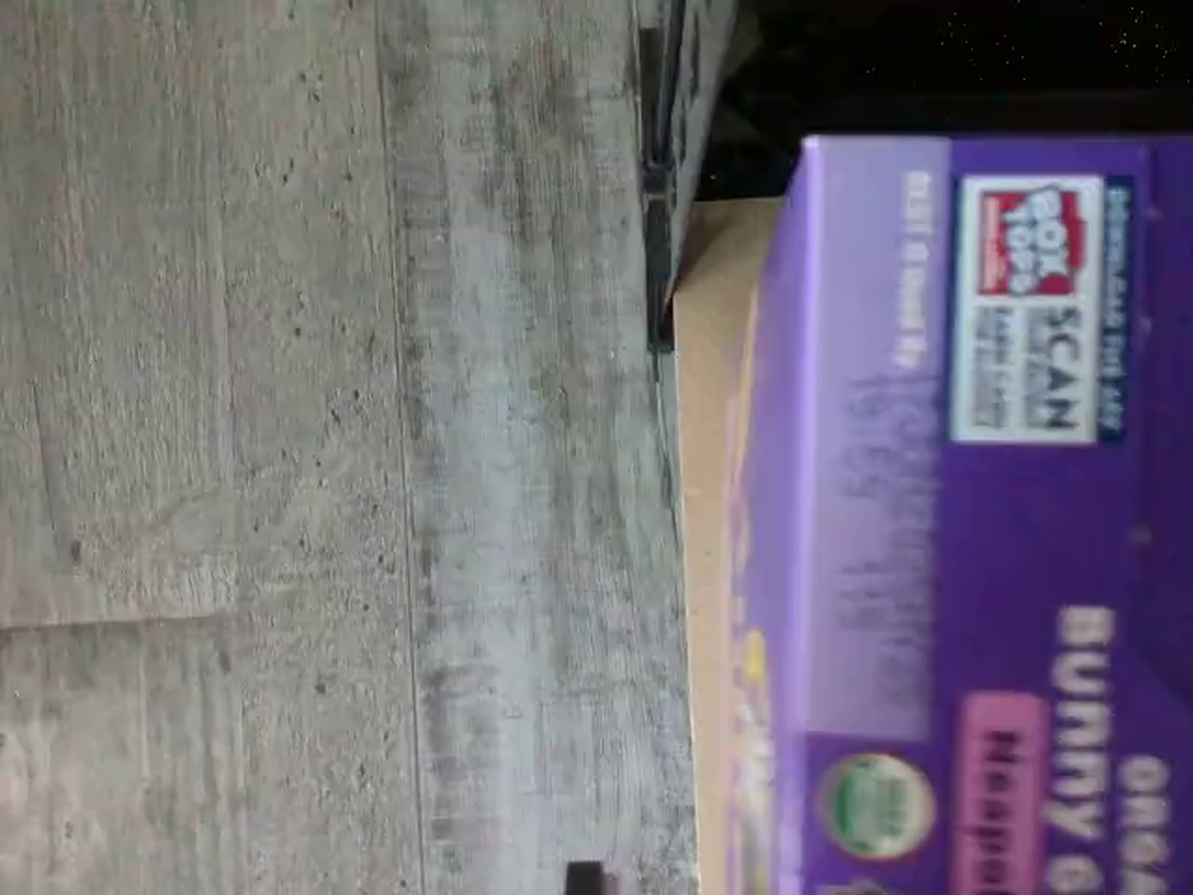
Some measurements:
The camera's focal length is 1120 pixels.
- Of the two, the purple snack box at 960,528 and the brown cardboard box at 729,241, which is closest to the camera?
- the purple snack box
